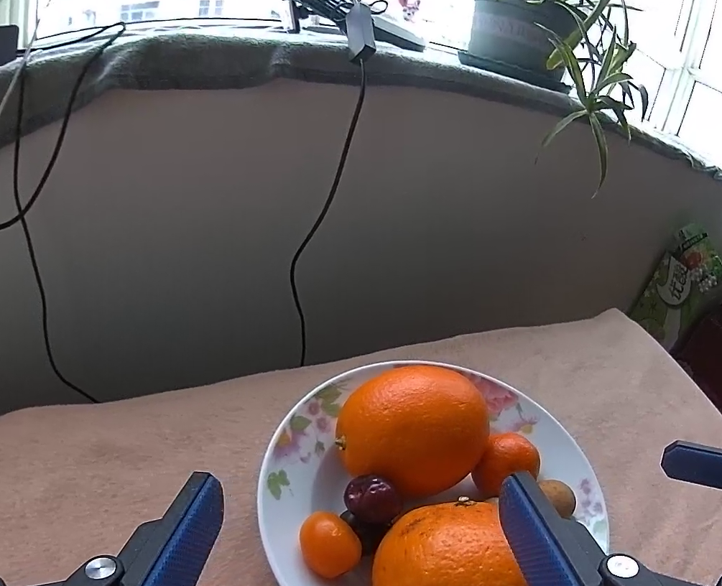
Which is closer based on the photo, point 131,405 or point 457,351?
point 131,405

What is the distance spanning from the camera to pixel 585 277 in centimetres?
62.2

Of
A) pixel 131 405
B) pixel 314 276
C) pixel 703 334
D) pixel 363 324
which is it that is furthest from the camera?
pixel 703 334

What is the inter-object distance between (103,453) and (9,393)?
0.246m

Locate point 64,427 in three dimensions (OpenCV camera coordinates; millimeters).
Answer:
(-176, 72, 209)

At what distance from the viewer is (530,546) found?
83 mm

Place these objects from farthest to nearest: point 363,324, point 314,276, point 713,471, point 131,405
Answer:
point 363,324
point 314,276
point 131,405
point 713,471

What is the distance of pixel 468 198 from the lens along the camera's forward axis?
44.6cm

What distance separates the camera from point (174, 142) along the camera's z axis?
29.8 cm

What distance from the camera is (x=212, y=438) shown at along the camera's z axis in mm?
227

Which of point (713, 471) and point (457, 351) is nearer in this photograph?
point (713, 471)

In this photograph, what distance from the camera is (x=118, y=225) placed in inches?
12.21

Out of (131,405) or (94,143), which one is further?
(94,143)

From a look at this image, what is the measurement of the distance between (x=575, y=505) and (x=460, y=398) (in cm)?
8.9

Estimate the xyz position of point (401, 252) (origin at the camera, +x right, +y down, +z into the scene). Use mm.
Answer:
(41, -42, 449)

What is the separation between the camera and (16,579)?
0.423 feet

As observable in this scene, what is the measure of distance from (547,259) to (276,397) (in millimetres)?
435

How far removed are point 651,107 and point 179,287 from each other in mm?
2058

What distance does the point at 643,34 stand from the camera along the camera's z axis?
4.174 ft

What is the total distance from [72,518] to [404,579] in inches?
6.61

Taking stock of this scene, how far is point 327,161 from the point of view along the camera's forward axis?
36.2cm

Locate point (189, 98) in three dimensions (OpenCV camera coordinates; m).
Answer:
(-0.124, -0.147, 0.286)

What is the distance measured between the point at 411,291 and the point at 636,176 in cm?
38.9
